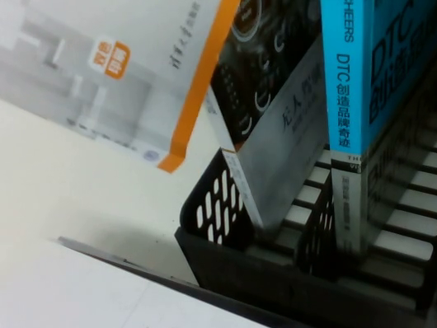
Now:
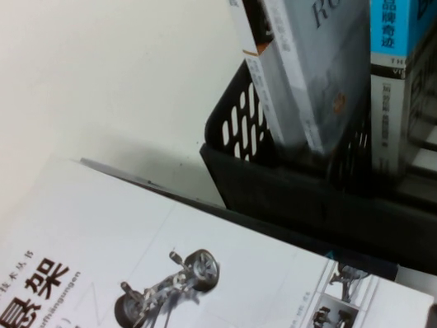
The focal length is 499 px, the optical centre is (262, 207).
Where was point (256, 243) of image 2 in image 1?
[227, 323]
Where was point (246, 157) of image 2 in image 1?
[219, 239]
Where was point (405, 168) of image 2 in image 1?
[367, 248]
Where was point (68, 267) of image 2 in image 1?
out of view
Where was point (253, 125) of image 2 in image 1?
[226, 208]
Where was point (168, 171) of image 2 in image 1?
[144, 248]
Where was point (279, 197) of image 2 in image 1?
[250, 277]
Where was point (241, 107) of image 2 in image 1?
[215, 192]
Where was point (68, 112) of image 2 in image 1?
[48, 191]
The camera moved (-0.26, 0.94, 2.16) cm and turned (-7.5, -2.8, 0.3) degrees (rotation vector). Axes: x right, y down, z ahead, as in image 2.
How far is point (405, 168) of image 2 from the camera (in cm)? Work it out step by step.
Match in image 1: (367, 248)
Lens distortion: small
With the camera's turn undone = (367, 248) rotated by (7.5, 2.8, -0.3) degrees = (393, 182)
Parallax in y = 182 - 168 = 14 px
Pixels from centre = 182 - 207 = -25 px
Depth = (focal length × move down - pixels from centre × move ahead) / parallax = (499 × 0.94 - (-25) × 2.16) / 14 = (469.06 - (-54)) / 14 = 523.06 / 14 = 37.4 cm
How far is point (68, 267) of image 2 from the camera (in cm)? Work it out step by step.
Match in image 1: out of view, so can't triangulate
Estimated depth ≈ 31.3 cm
